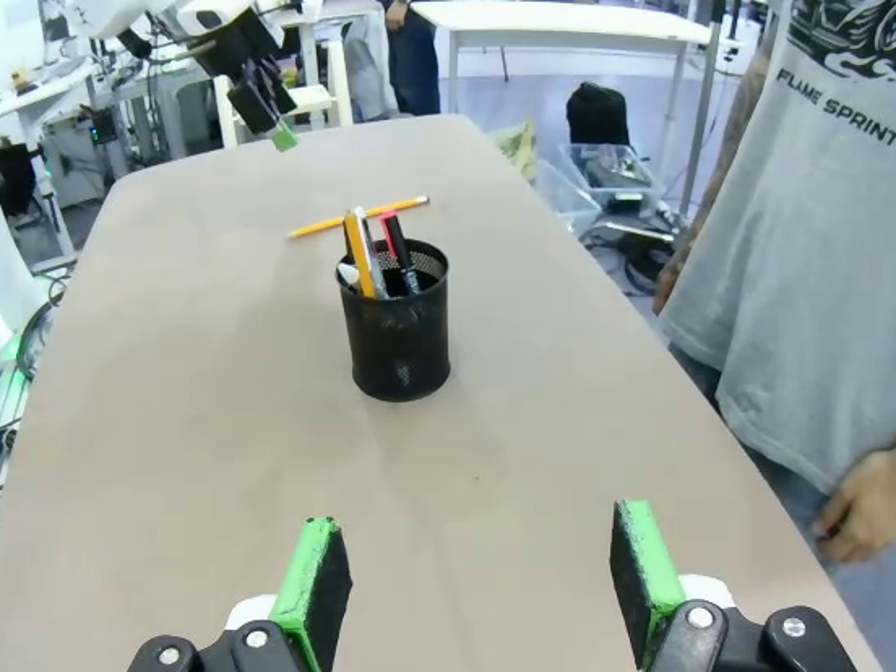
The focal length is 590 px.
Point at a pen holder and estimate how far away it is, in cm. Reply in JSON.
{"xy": [398, 333], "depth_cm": 40.5}
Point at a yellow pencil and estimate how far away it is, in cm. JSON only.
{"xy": [416, 200], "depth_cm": 67.7}
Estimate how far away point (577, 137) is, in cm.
271.2
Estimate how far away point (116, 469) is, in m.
0.40
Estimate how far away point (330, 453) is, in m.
0.41
